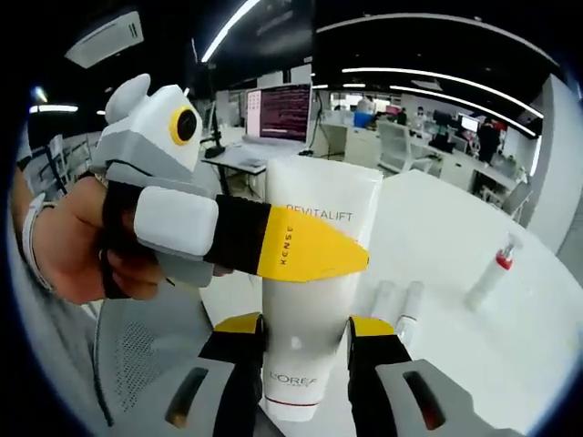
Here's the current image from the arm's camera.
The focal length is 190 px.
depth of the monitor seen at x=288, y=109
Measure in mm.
593 millimeters
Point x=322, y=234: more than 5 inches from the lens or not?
no
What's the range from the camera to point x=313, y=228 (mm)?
64 millimeters
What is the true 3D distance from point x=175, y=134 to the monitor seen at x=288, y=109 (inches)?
24.6 inches
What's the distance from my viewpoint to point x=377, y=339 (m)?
0.076 meters
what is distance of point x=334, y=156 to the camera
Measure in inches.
145.9 inches
